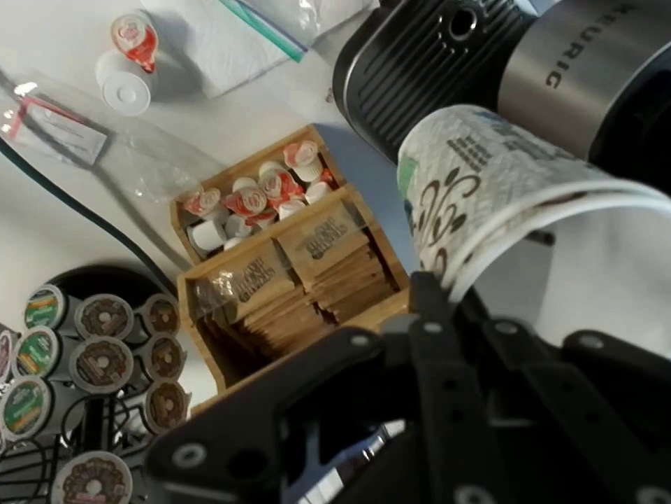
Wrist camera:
* **the paper cup located at <481, 178> camera distance:** 18.1 cm.
* **range point <391, 135> to the paper cup located at <481, 178>:** 35.0 cm.
* **point <41, 261> observed depth:** 53.0 cm.
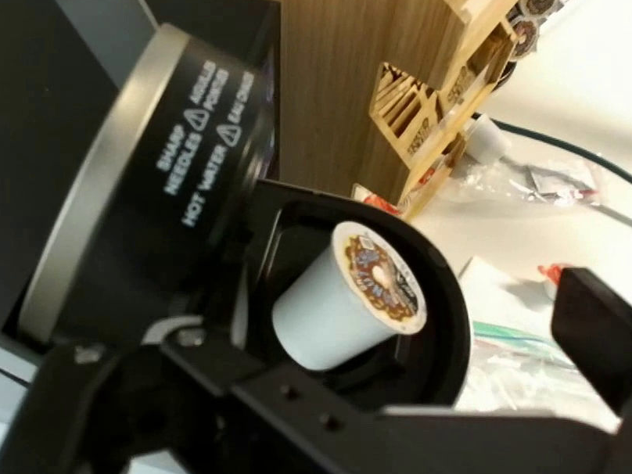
* **the pod well located at <447, 315> camera distance:** 24.9 cm.
* **range point <480, 330> to the pod well located at <447, 315>:** 31.1 cm.
* **point <489, 174> observed depth:** 61.9 cm.
